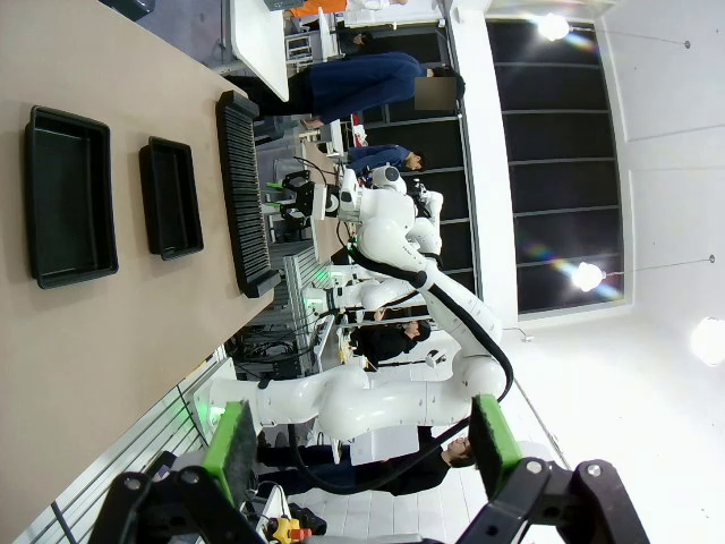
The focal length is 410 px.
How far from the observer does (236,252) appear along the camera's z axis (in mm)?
898

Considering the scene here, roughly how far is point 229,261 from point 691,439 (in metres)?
3.496

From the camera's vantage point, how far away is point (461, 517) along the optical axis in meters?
2.322

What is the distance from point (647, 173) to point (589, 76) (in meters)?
1.601

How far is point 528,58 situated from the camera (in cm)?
459.6

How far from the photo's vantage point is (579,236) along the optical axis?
5028mm

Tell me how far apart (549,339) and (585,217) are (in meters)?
1.763

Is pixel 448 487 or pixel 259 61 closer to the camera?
pixel 259 61

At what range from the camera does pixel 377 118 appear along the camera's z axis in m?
5.227

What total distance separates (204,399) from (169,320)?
0.382 metres

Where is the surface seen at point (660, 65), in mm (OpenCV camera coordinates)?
(3338, -2381, 3255)

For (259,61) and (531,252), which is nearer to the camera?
(259,61)

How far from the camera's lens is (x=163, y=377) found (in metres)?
0.565

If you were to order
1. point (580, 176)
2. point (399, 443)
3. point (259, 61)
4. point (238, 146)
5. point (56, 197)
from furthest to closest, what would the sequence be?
point (580, 176) > point (399, 443) > point (259, 61) > point (238, 146) > point (56, 197)

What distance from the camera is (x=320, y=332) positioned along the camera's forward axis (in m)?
2.173

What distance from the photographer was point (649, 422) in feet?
8.911

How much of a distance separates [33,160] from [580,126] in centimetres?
580.0

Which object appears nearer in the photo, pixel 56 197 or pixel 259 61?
pixel 56 197

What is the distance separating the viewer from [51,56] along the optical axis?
32.8 centimetres

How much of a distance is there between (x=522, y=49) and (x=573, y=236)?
2.624 metres

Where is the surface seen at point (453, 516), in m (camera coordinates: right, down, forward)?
(0.599, 1.580, 2.351)

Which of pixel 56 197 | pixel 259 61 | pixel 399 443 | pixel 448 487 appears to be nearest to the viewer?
pixel 56 197

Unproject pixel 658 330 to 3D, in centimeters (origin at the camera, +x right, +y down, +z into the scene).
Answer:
(355.5, 63.5, 400.0)
